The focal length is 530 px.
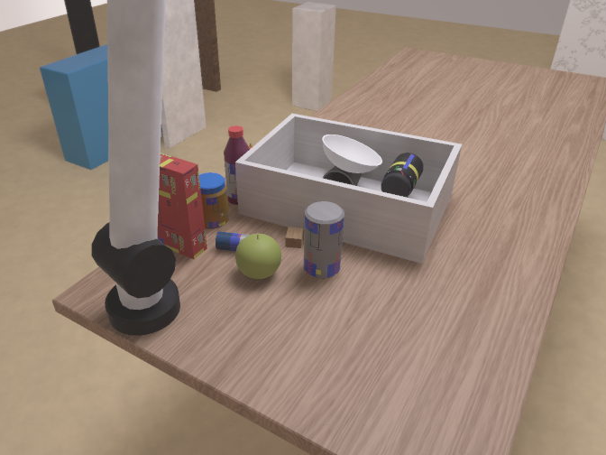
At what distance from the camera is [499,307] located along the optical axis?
87.0 cm

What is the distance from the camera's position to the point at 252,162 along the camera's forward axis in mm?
1051

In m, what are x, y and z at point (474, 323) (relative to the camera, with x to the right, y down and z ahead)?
(0.268, 0.150, 0.838)

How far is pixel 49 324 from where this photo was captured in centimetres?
177.2

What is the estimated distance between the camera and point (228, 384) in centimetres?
73.0

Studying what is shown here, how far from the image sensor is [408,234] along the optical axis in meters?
0.937

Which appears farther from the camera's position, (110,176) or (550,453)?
(550,453)

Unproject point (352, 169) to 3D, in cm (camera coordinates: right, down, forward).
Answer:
(9.7, -11.5, 104.4)

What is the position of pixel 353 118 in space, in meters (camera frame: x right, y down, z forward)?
(0.140, -0.304, 1.481)

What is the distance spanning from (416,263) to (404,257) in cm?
2.3

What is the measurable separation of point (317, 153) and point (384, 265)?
0.378 meters

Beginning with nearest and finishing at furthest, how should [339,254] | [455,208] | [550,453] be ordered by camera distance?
[339,254] < [455,208] < [550,453]

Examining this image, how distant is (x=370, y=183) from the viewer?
118.2 centimetres

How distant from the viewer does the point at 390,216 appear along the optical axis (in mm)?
933

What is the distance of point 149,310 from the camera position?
79.7cm

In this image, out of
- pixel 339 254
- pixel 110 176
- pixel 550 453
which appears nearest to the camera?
pixel 110 176

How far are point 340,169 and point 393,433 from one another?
0.563 meters

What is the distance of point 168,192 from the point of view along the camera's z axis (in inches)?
35.22

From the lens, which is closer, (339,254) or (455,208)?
(339,254)

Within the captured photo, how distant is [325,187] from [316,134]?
0.276 m

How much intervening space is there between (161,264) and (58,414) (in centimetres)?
100.4

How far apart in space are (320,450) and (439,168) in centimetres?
66.4
